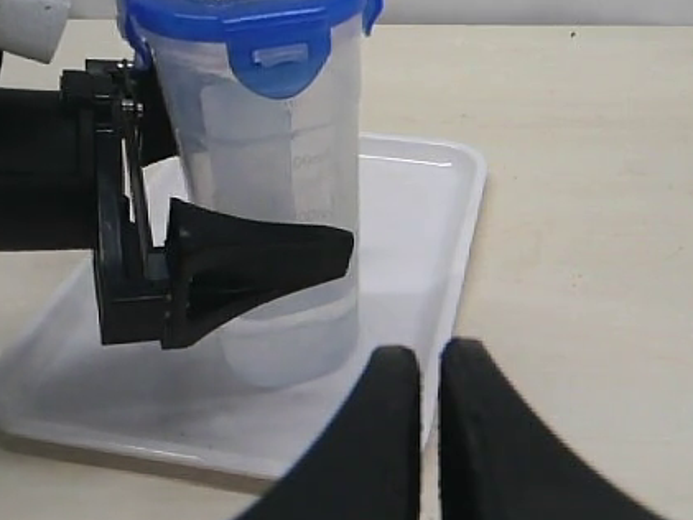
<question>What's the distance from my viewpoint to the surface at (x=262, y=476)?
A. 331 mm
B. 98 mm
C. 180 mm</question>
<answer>A. 331 mm</answer>
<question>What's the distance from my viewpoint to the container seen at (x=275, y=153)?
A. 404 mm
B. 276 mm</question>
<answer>B. 276 mm</answer>
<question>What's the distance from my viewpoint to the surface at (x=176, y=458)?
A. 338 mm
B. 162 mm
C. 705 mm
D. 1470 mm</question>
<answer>A. 338 mm</answer>
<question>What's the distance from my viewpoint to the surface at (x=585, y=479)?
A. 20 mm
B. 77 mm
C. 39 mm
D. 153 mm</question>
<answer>B. 77 mm</answer>
